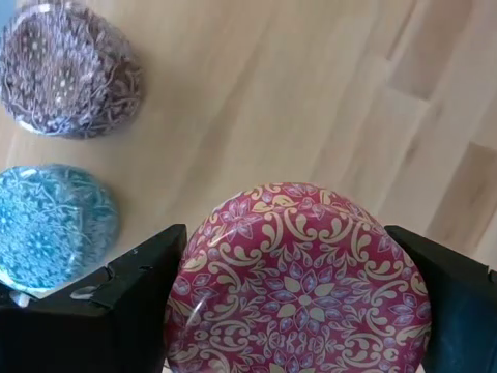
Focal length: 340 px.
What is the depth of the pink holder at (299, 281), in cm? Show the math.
Physical span ≈ 5.4 cm
Edge pixels: (176, 277), (422, 277)
Span in pixels = 422 - 176 = 246 px
Distance = focal length · physical span / span in pixels = 340 · 5.4 / 246 = 7.5 cm
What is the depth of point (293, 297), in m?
0.07
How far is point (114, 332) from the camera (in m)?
0.06
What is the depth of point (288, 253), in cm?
6.9
